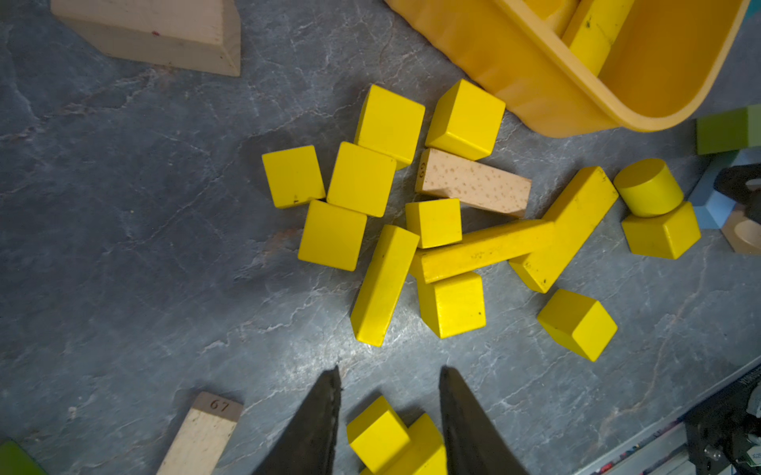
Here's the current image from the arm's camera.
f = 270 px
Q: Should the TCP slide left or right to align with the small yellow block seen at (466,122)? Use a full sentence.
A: Horizontally, the small yellow block seen at (466,122) is offset from the gripper to the right.
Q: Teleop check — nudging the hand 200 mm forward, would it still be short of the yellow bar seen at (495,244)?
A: no
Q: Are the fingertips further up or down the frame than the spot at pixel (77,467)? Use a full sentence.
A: In the frame, the fingertips appear further up.
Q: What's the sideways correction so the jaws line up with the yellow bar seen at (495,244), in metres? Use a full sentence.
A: The sideways correction needed to align the end effector with the yellow bar seen at (495,244) is 0.065 m to the right.
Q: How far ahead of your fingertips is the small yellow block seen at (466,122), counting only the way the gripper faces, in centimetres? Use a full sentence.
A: Ignoring sideways offset, the small yellow block seen at (466,122) is ahead of the fingertips along the tool axis by 9.3 cm.
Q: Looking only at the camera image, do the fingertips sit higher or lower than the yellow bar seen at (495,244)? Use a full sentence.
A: The fingertips are lower in the camera image.
